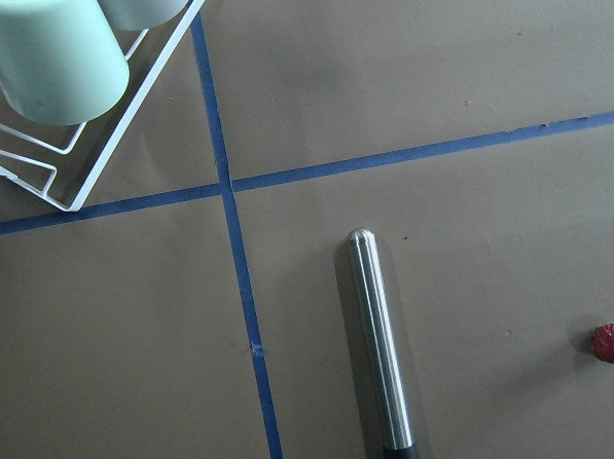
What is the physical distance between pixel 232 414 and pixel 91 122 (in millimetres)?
261

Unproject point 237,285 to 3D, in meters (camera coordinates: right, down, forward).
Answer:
(-0.056, 0.046, 0.387)

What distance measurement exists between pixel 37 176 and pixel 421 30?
0.330 meters

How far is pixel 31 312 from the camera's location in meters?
0.386

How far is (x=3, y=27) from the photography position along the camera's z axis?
0.778ft

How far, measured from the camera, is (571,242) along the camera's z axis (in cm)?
38.9

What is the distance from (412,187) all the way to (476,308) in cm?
11.2

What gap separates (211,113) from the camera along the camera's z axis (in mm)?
387

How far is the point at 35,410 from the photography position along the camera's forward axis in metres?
0.386

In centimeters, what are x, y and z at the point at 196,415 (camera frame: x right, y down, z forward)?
(-8.9, 15.0, 38.7)

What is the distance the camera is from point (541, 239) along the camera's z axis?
0.389 metres

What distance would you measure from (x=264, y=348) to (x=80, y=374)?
5.86 inches

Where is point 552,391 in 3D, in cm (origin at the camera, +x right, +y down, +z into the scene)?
(20.2, 13.3, 38.8)

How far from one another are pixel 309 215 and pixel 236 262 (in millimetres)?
70

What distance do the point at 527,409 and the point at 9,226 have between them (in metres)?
0.445

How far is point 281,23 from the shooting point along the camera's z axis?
0.387m

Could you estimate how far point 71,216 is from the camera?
15.21 inches

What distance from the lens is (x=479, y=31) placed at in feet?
1.274
